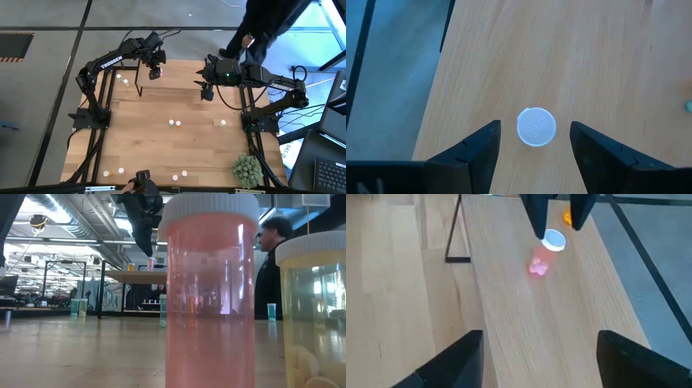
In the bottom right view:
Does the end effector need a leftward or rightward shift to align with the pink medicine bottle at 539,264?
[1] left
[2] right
2
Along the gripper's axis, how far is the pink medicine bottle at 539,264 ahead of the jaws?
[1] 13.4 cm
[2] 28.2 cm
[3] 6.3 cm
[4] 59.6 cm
2
